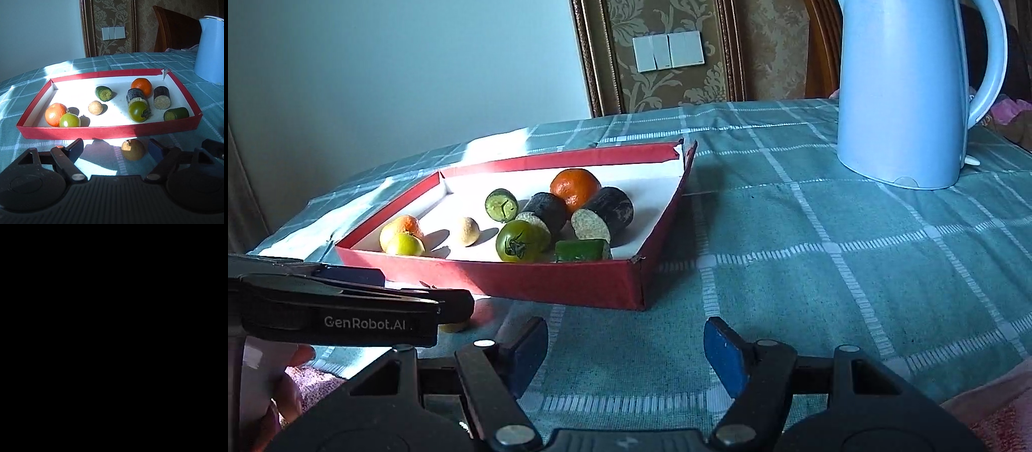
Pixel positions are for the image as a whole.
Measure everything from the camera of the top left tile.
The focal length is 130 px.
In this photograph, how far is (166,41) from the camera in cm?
86.6

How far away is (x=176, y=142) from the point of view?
0.569 feet

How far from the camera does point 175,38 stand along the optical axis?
35.86 inches

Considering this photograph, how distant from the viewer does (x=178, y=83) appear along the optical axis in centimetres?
25.5

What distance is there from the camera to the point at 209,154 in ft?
0.229

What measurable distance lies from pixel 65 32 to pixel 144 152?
0.812 meters

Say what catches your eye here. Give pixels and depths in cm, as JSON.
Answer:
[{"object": "orange", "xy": [55, 113], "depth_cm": 19.8}, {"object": "dark green tomato", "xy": [139, 111], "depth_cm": 19.6}, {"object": "shallow red tray", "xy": [78, 133], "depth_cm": 17.6}, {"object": "cucumber stub", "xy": [103, 93], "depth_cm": 25.3}, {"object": "light blue kettle", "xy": [218, 50], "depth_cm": 26.4}, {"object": "pale green tomato", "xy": [69, 120], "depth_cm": 18.4}]

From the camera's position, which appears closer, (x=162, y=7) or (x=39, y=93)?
(x=39, y=93)

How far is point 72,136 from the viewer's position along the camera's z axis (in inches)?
7.20

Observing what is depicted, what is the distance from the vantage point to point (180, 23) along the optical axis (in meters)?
0.895

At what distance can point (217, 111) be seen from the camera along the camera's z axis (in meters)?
0.215

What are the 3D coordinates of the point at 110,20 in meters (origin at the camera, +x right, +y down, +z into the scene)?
(-0.015, -0.601, 0.690)

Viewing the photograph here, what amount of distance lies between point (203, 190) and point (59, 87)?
1.171ft

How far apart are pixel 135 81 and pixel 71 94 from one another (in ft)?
0.512

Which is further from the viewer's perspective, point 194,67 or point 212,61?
point 194,67

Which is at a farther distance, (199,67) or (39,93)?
(199,67)

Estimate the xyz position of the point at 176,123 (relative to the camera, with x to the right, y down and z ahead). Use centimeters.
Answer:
(9.2, 1.7, 16.8)

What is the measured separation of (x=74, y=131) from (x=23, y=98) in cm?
26.8
